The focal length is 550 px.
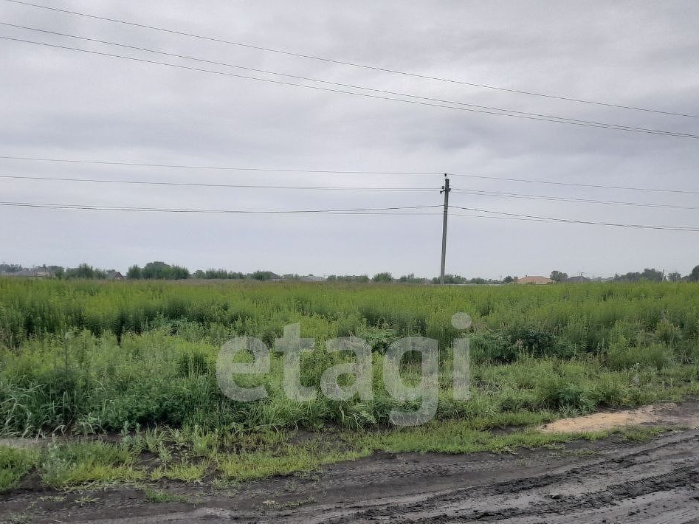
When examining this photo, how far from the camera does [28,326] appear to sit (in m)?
11.8

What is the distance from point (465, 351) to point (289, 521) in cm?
715

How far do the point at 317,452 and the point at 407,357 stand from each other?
16.6ft

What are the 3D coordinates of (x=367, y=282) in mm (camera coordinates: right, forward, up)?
(1193, 35759, -1336)

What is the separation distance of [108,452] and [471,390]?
486 cm

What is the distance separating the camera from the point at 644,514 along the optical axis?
13.5 feet

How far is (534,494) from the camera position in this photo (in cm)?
450

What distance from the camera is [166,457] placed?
540 cm

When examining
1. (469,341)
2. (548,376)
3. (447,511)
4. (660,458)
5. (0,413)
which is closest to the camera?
(447,511)

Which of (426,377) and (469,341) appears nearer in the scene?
(426,377)

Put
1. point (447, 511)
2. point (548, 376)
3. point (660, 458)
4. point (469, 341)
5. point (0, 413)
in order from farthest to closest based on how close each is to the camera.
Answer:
1. point (469, 341)
2. point (548, 376)
3. point (0, 413)
4. point (660, 458)
5. point (447, 511)

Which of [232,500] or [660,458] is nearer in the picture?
[232,500]

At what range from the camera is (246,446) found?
584 cm

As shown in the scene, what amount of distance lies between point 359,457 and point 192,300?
9.33 metres

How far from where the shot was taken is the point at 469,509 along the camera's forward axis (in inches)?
167

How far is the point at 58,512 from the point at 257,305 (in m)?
9.78

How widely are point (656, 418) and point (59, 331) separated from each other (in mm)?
10671

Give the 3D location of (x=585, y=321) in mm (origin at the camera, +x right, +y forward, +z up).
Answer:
(5323, 12438, -1345)

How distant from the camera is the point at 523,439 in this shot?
5990mm

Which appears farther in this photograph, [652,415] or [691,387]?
[691,387]

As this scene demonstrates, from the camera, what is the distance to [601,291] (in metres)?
19.2

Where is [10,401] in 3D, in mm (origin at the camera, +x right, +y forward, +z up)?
(-4056, 6551, -1677)

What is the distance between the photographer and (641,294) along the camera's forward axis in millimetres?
17743
